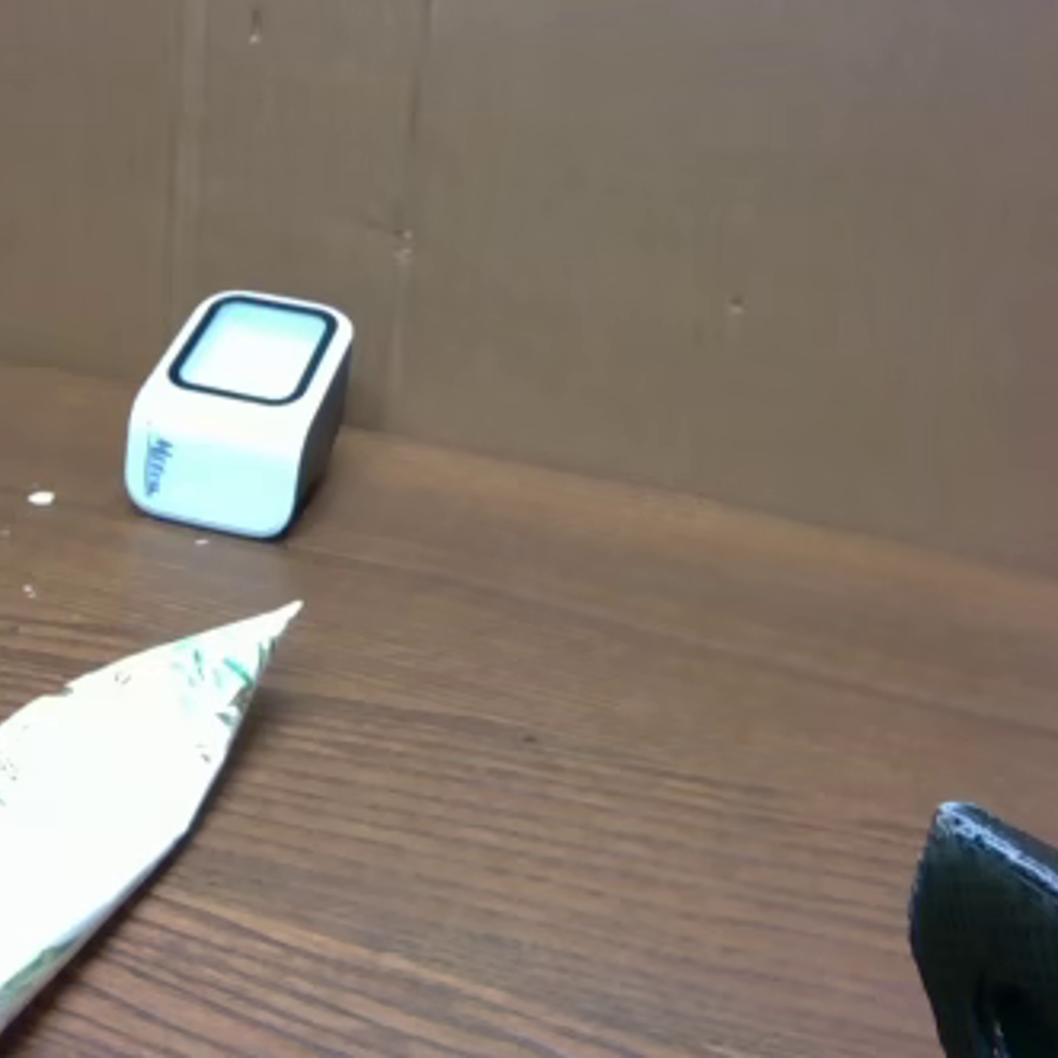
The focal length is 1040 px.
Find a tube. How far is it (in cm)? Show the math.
Pixel: (55, 816)
Endpoints: (14, 716), (162, 858)
Size in pixels = sqrt((162 - 14)**2 + (858 - 716)**2) = 205 px
Physical size ~ 6.2 cm
Depth = focal length * physical size / size in pixels = 1040 * 6.2 / 205 = 31.5 cm
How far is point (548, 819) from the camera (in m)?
0.365
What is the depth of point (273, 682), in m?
0.419
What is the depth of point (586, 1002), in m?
0.300
